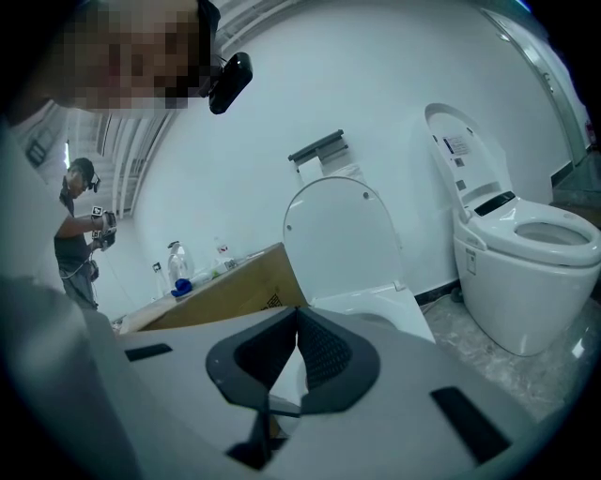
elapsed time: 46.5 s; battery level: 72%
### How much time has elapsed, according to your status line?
The elapsed time is 46.5 s.

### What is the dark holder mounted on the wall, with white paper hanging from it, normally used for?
Holding toilet paper

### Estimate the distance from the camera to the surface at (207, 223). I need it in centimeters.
about 108.6 centimetres

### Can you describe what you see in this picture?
A gripper points toward a white toilet with its lid up, with another toilet to the right, a cardboard box and bottles to the left, and two people wearing head-mounted gear in a white-walled room.

